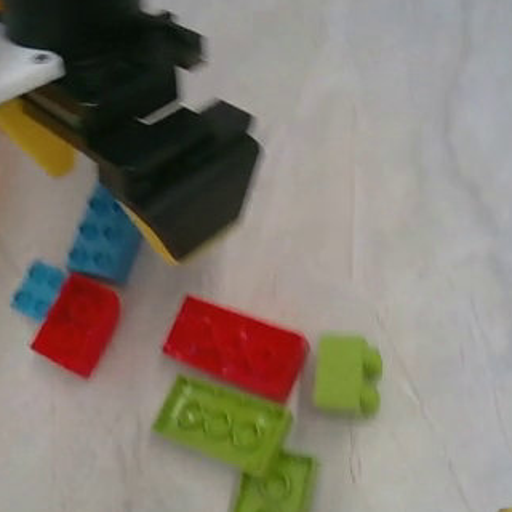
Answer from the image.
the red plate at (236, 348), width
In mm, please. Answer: Maybe 33 mm.
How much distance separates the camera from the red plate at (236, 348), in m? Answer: Roughly 0.297 m from the viewpoint.
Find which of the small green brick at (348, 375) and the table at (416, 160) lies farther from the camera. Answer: My answer is the table.
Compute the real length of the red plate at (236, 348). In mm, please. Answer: Around 66 mm, longest side.
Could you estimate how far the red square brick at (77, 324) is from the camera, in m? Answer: Somewhere near 0.336 m.
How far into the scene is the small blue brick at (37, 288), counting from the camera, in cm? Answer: Roughly 35.7 cm from the viewpoint.
